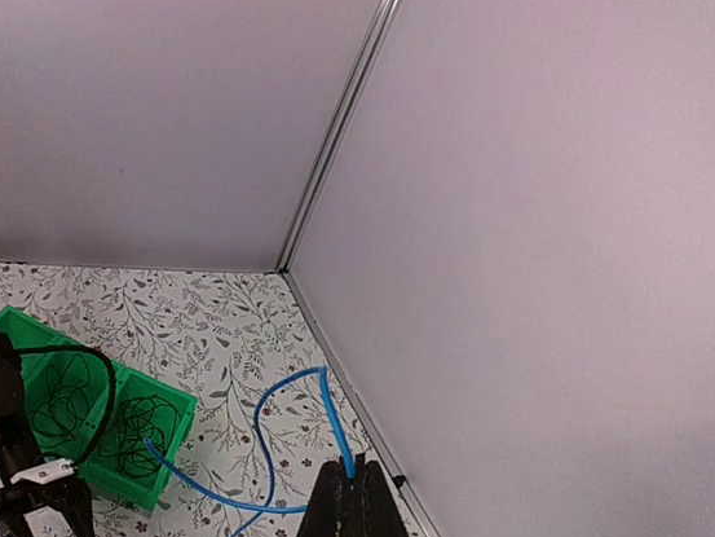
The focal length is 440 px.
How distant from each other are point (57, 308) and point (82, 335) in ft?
0.279

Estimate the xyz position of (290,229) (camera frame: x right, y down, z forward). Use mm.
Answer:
(-167, -96, 1086)

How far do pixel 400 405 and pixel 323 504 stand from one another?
72.5 cm

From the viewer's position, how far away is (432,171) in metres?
0.723

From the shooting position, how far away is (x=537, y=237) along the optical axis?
560mm

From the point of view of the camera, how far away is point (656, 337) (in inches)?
16.44

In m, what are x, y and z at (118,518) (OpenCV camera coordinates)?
(-0.321, 0.343, 0.472)

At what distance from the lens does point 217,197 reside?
0.939 m

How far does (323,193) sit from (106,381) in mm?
621

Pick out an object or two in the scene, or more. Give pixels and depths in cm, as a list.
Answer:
- green bin (176, 400): 60.3 cm

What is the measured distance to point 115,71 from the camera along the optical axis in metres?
0.663

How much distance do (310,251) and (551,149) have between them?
2.078 feet

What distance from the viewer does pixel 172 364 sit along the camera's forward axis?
2.400 feet

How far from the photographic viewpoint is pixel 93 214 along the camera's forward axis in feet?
2.671

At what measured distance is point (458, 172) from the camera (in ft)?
2.224

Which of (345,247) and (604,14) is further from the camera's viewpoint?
(345,247)

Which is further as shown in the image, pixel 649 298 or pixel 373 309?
pixel 373 309

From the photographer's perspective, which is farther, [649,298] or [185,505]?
[185,505]
